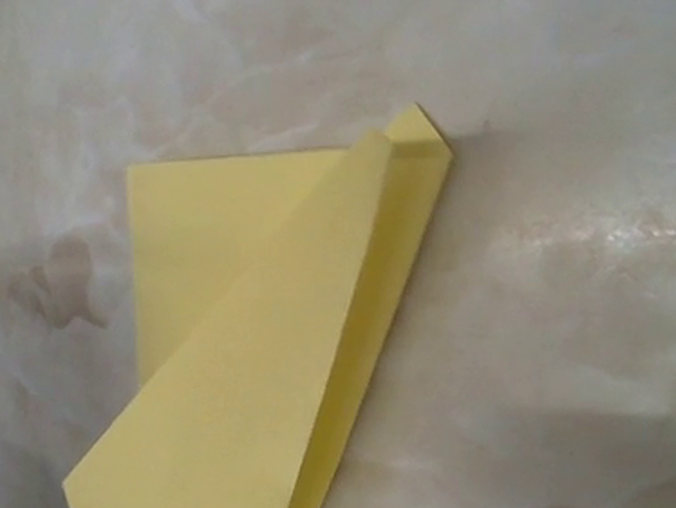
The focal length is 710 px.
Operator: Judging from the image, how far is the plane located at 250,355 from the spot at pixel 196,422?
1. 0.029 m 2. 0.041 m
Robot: 1. 0.029 m
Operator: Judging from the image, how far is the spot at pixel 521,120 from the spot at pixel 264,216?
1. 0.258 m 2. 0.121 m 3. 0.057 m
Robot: 3. 0.057 m
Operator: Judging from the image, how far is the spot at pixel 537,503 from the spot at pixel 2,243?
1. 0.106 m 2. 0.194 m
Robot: 2. 0.194 m
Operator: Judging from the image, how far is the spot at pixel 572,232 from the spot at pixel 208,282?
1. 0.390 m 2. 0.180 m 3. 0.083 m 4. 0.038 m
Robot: 3. 0.083 m
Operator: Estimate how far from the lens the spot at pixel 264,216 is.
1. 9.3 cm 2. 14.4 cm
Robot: 2. 14.4 cm
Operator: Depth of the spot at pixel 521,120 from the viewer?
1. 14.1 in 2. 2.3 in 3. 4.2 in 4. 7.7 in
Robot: 3. 4.2 in
